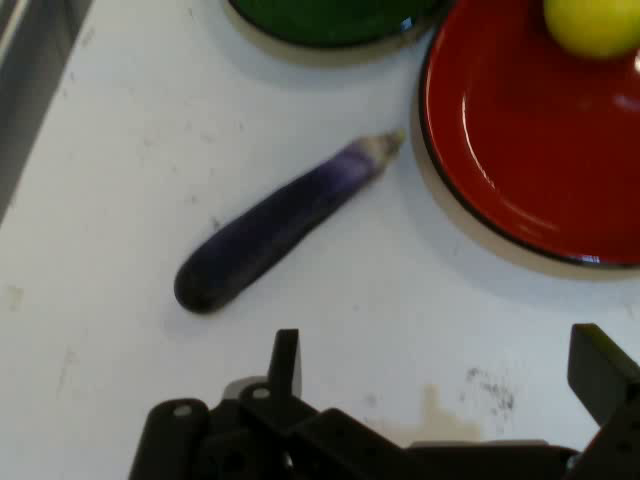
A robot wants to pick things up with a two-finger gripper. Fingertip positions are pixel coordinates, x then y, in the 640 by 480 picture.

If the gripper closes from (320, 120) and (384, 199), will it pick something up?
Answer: No

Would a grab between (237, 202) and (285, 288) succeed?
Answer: Yes

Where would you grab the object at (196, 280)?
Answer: [[256, 189], [318, 256]]

